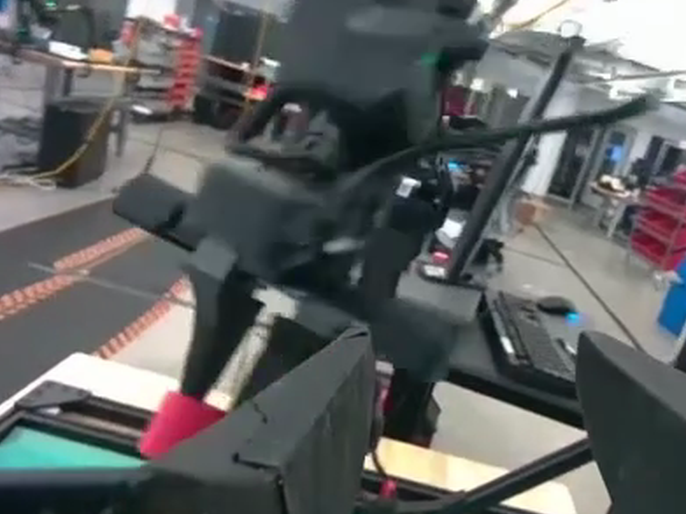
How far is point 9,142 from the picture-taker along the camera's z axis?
4.185 metres

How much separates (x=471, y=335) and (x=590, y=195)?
490.8cm

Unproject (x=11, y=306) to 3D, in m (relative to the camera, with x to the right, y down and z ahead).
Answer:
(-1.340, 0.201, 2.537)

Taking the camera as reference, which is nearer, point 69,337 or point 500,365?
point 500,365

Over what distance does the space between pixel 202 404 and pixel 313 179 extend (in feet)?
0.387

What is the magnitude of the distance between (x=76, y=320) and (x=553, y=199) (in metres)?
4.475

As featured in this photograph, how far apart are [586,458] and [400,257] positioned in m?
0.319

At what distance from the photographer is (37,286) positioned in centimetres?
272.6

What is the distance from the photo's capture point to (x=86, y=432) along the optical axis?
2.339 feet

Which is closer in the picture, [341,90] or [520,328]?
[341,90]

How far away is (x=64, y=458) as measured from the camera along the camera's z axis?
26.46 inches

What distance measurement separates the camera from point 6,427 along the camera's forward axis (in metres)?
0.695

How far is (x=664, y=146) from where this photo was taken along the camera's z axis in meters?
5.016

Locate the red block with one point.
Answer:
(179, 425)

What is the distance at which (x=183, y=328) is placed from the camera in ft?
8.834

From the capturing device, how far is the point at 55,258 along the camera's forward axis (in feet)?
9.942

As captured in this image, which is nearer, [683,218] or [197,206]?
[197,206]

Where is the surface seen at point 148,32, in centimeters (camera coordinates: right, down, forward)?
(-162.5, -191.0, 508.5)
